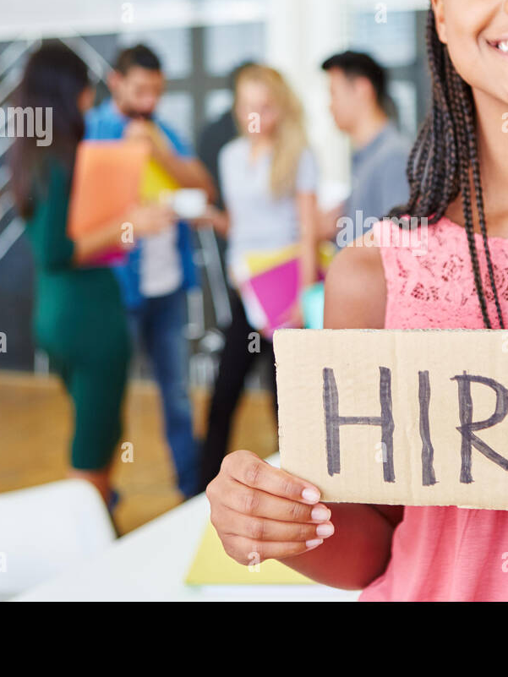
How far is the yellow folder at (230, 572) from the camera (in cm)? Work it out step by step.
Edges: (206, 524), (314, 584)
True span ≈ 18.3 cm
Apparent span = √((314 - 206)² + (584 - 524)²) = 124 px
Focal length ≈ 880 px
Distance from the camera = focal length · true span / apparent span = 880 · 18.3 / 124 = 129.9 cm
